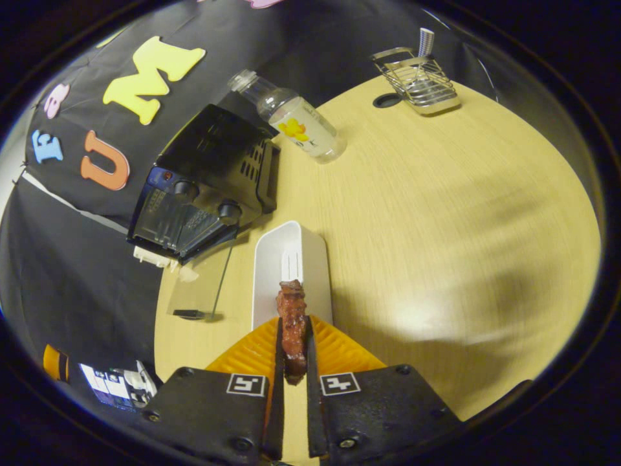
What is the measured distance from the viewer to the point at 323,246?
0.20m

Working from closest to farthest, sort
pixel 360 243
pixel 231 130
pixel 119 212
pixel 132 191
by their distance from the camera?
pixel 360 243, pixel 231 130, pixel 132 191, pixel 119 212

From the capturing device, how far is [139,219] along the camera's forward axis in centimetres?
29.9

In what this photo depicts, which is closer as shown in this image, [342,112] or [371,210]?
[371,210]

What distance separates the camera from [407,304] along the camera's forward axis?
13.9 centimetres

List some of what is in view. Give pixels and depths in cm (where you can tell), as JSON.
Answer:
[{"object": "food", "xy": [293, 323], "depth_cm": 10.3}, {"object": "bottle", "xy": [293, 120], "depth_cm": 20.4}, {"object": "white tray", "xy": [270, 259], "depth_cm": 21.1}, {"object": "wire caddy", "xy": [417, 81]}]

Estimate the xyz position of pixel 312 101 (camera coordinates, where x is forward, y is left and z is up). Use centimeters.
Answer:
(47.6, -1.8, 42.3)

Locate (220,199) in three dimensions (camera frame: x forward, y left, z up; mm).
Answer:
(247, 116, 51)

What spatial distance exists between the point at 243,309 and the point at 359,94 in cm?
46.5

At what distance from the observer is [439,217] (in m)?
0.15

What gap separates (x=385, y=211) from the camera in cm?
18.7

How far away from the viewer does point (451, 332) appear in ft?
0.35

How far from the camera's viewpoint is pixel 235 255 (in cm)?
33.5

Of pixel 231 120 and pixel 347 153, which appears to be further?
pixel 231 120

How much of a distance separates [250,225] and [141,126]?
634 mm

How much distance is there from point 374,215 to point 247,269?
0.20 meters

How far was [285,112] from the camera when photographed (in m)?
0.20

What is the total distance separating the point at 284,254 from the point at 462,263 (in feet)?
0.57
